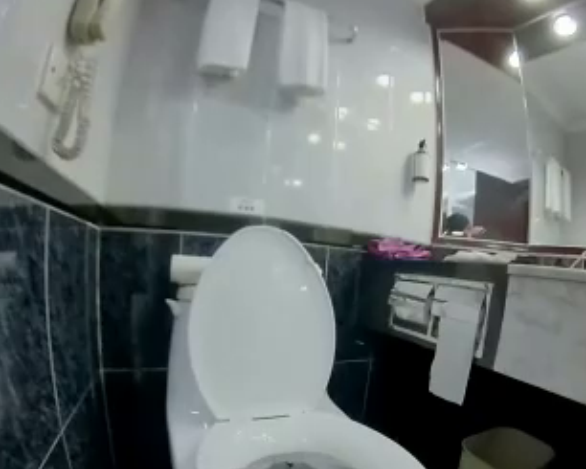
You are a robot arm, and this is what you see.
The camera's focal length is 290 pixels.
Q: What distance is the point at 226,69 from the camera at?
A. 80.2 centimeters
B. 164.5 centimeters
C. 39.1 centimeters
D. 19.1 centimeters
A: A
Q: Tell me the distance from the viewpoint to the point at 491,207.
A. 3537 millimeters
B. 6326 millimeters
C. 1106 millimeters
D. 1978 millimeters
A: C
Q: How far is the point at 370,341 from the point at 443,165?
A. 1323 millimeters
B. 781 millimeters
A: B
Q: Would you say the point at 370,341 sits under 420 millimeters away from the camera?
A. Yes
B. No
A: B
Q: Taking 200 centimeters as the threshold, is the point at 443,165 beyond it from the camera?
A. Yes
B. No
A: B
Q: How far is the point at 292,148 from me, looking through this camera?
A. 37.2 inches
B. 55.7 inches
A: A
